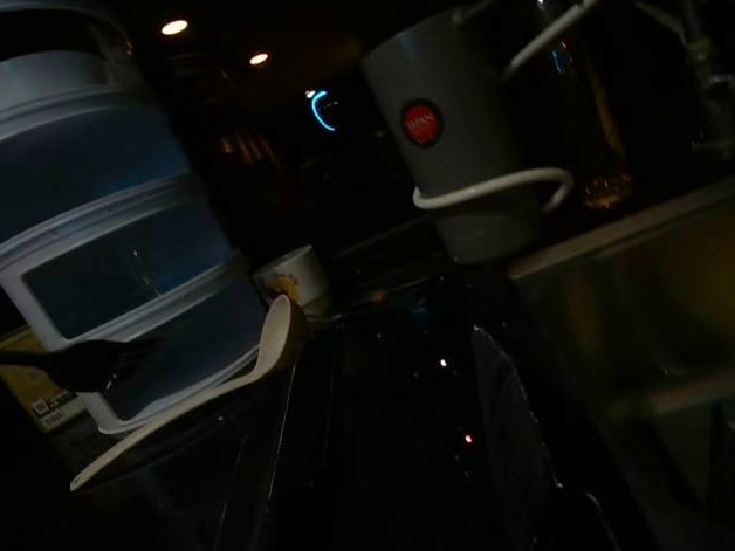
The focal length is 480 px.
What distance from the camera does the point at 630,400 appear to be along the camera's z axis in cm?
47.1

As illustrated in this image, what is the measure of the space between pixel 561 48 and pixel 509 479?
0.469 m

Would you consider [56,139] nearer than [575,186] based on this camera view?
Yes

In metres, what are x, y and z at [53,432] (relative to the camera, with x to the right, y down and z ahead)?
(-0.393, 0.196, 0.600)

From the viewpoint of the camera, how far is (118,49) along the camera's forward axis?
48.5cm

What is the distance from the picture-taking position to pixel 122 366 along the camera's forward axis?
44.8 cm

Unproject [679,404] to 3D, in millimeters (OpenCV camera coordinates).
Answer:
(300, 124, 456)

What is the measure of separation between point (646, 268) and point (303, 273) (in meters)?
0.365

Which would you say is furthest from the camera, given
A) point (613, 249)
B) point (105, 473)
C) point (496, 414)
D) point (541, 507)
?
point (613, 249)

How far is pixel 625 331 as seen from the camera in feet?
1.513

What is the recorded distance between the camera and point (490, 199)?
46.9 cm

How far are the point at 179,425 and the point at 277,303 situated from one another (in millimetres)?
148

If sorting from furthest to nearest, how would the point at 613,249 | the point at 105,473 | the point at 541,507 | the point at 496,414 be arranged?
the point at 613,249 → the point at 105,473 → the point at 496,414 → the point at 541,507

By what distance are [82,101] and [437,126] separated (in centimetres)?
33.4

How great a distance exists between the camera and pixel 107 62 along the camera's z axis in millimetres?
471

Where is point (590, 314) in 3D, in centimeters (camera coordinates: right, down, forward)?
(21.6, 3.7, 46.0)

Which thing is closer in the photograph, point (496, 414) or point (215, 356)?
point (496, 414)

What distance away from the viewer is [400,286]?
58.4cm

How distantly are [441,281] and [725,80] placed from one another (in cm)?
33.0

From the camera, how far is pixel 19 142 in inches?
16.33

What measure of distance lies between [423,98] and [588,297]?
0.817ft

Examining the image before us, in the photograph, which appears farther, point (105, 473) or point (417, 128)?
point (417, 128)

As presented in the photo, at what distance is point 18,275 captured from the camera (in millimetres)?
427
